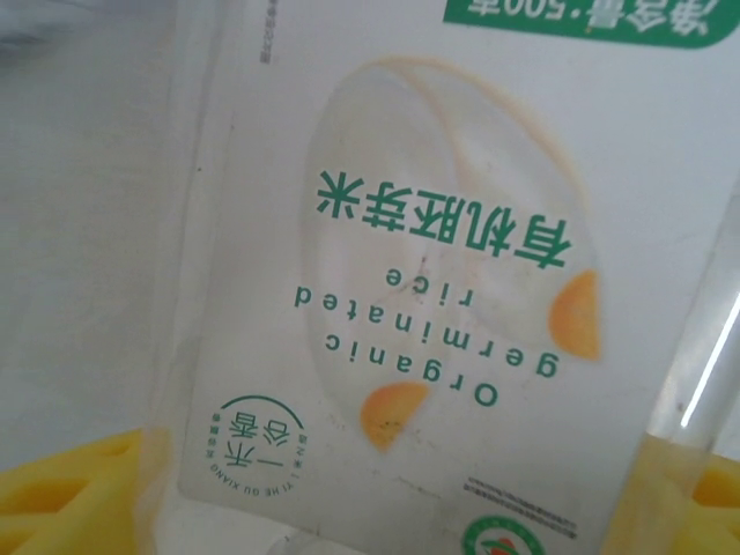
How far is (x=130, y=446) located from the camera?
7.6 centimetres

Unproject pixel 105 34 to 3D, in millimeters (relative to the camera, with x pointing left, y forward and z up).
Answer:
(87, 151, 83)

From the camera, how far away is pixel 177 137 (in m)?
0.151

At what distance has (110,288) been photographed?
15.5cm

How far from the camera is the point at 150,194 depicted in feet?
0.500

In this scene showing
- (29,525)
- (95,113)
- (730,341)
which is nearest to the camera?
(29,525)

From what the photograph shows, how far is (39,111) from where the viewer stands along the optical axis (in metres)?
0.155

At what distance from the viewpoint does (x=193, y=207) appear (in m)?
0.151

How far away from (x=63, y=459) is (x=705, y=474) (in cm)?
9.9

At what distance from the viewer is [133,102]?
0.152 meters

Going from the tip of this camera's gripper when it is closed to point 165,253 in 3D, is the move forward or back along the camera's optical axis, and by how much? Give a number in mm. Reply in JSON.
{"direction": "forward", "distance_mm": 60}

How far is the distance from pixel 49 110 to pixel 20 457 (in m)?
0.123

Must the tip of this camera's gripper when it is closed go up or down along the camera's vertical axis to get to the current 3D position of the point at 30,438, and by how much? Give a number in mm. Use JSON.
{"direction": "down", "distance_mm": 22}

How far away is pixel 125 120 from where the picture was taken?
152 millimetres

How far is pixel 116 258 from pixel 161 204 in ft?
0.081

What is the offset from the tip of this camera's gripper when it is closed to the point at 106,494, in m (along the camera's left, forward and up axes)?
(0.038, -0.028, 0.004)

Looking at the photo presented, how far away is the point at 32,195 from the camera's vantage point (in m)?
0.157

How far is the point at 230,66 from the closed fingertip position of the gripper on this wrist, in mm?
126

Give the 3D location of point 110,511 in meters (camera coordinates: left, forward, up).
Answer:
(0.035, 0.062, -0.032)

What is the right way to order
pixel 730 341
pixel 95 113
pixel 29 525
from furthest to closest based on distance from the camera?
pixel 95 113
pixel 730 341
pixel 29 525

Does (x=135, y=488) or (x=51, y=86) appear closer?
(x=135, y=488)

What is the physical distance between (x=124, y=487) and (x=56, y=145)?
0.136 metres

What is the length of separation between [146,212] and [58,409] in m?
0.077

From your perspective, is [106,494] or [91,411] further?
[91,411]

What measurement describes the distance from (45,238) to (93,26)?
0.244 feet

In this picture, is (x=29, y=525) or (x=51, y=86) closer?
(x=29, y=525)

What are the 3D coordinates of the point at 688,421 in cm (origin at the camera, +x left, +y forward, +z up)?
(-9.9, 13.6, -4.3)
